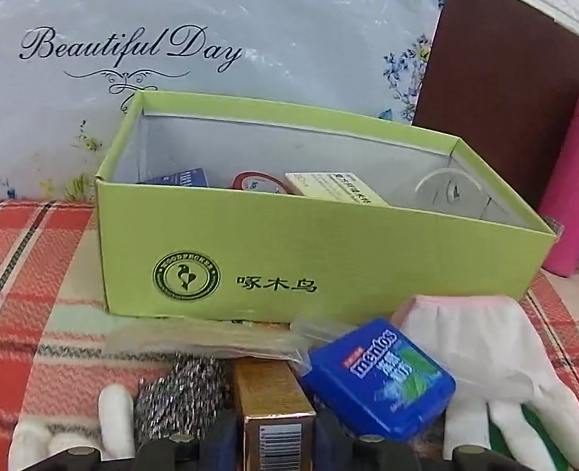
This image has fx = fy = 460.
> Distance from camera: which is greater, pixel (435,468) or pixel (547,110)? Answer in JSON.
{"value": "pixel (547,110)"}
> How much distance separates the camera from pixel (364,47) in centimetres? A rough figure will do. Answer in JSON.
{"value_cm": 35}
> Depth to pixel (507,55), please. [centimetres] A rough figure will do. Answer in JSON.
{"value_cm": 37}
